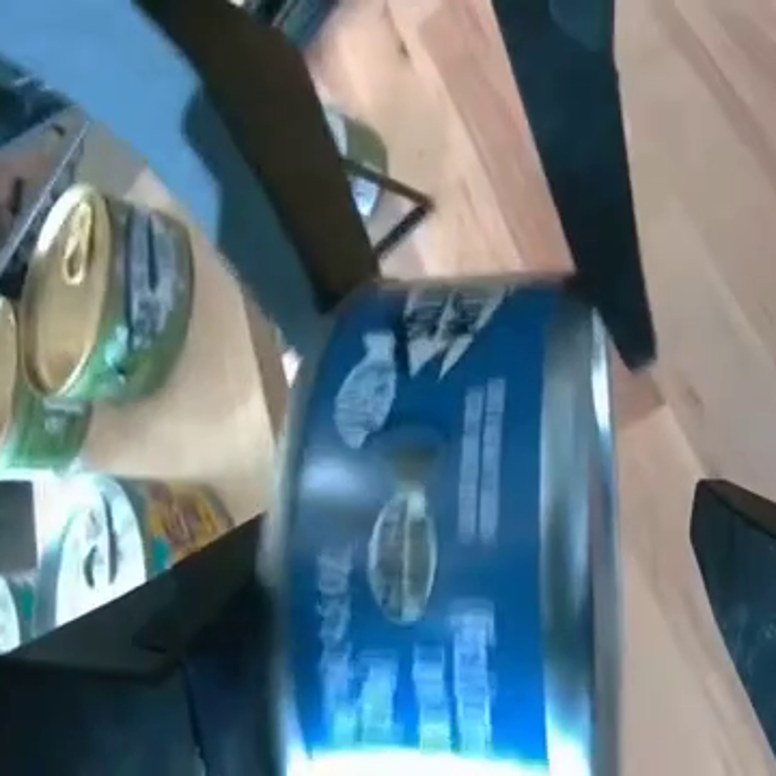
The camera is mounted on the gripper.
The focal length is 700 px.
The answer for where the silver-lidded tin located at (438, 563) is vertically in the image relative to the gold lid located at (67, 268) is down.
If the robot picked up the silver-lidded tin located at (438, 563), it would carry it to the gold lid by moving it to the left in the frame.
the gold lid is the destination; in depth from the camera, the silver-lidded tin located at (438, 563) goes farther
